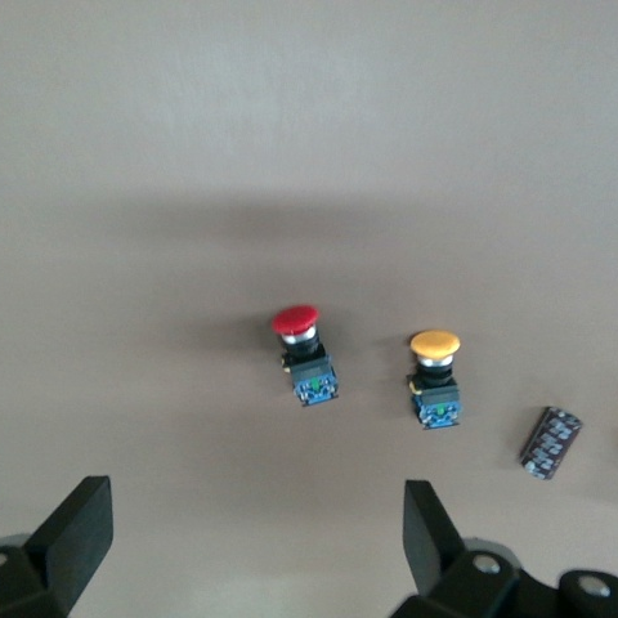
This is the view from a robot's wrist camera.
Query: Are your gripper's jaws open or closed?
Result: Open
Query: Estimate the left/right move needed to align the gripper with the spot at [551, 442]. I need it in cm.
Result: 24.3 cm right
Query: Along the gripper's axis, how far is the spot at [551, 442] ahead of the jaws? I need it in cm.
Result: 27.0 cm
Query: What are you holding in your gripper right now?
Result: Nothing
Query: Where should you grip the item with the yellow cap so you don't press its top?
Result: By the sides of its body
